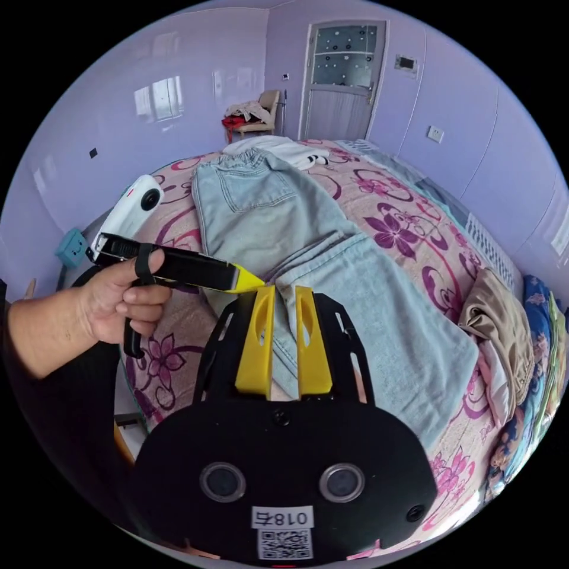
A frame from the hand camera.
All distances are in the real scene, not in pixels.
Please give distance of the spot at column 217, row 243 from the spot at column 232, row 219.
Answer:
64 mm.
Is the spot at column 416, row 302 set back farther from the camera than the spot at column 205, row 281?
Answer:
Yes.
For this image, determine the depth of the spot at column 232, row 219.
Answer:
289 mm.
What's the distance from my viewpoint to the spot at column 186, row 307?
Answer:
222 mm.
Depth to the spot at column 217, row 243, please.
Answer:
258 mm.
